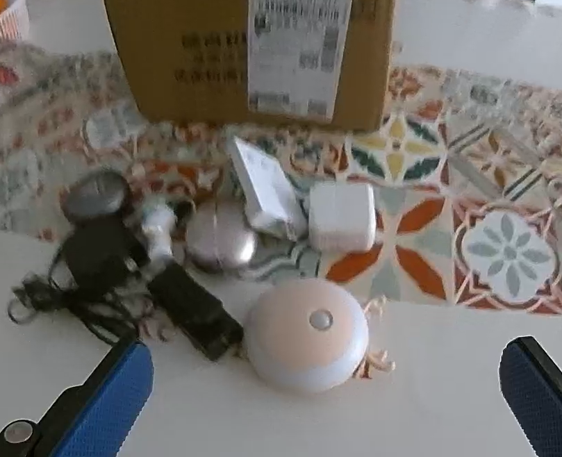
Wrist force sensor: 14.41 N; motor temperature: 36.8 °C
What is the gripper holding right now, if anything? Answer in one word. Nothing
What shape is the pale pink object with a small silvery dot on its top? Round, like a thick disc
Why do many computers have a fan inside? A fan moves air through the computer to keep its parts from overheating.
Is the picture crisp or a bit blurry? A bit blurry
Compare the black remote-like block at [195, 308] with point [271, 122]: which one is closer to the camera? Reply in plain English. The black remote-like block at [195, 308], by the look of it.
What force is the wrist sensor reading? The wrist force sensor reads 14.41 N.
